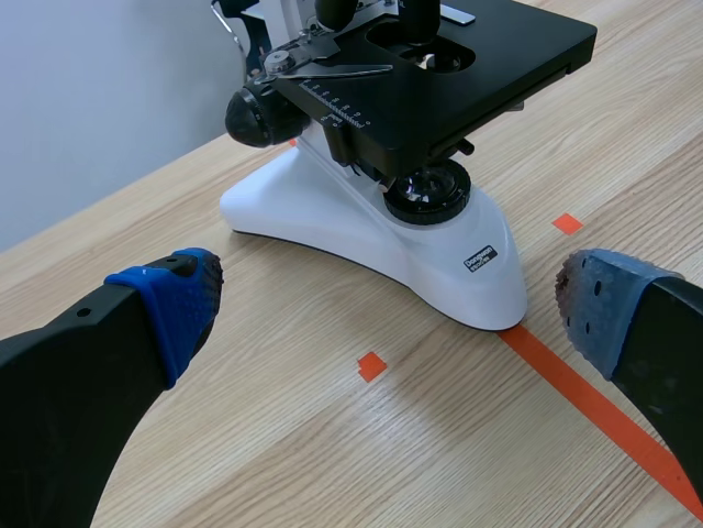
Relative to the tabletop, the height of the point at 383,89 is 19 cm.
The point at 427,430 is 0 cm above the tabletop.
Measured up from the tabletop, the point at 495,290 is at 4 cm.
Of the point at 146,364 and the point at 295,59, the point at 146,364 is higher.
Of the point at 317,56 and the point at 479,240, the point at 317,56 is higher.
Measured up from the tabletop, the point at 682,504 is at 0 cm.
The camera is 31 cm above the tabletop.
